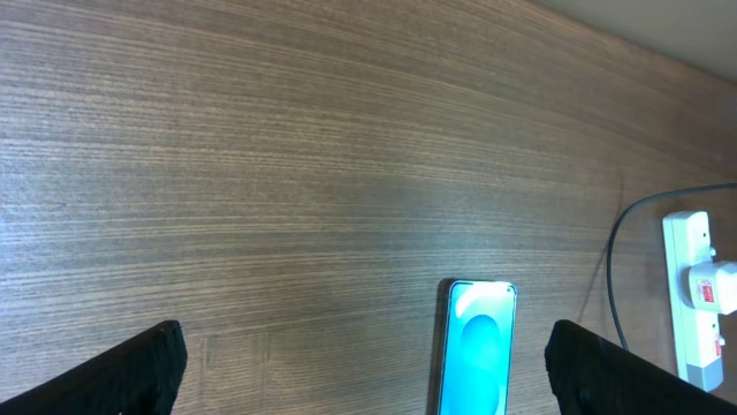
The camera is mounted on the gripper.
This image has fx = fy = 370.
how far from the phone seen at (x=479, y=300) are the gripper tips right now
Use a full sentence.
Measured from the fingertips, the phone is 233 mm away.

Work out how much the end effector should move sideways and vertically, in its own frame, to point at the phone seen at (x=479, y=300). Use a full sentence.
The in-plane displacement from the gripper axis to the phone seen at (x=479, y=300) amounts to 91 mm to the right and 129 mm down.

